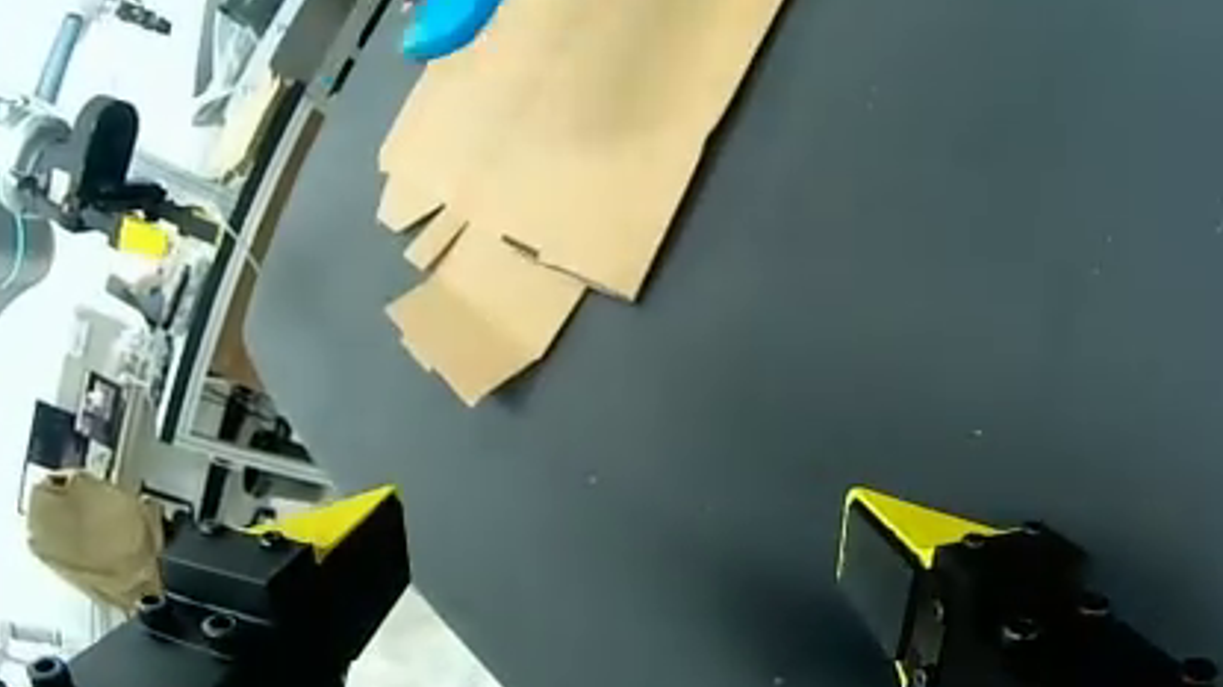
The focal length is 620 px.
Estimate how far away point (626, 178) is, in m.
0.31
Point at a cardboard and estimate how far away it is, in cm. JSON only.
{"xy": [493, 308], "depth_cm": 34.9}
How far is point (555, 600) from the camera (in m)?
0.24
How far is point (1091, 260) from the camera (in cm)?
15.4
